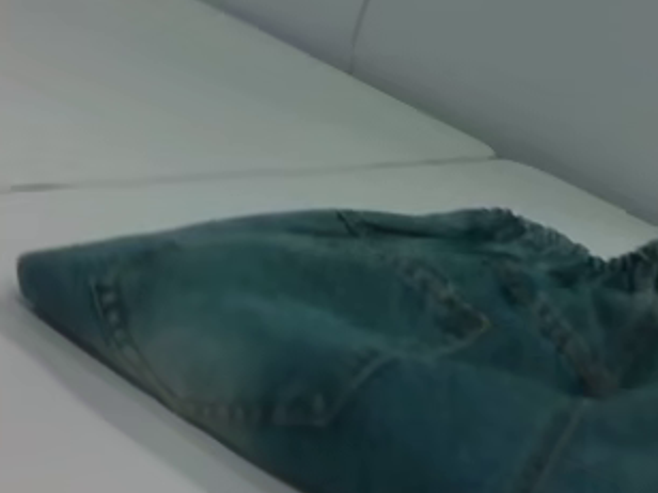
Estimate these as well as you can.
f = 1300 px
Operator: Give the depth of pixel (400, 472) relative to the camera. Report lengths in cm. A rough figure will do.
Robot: approx. 42cm
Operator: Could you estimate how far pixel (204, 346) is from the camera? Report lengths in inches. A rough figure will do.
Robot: approx. 18in
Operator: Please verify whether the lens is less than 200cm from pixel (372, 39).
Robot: yes
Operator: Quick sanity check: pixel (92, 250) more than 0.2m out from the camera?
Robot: yes
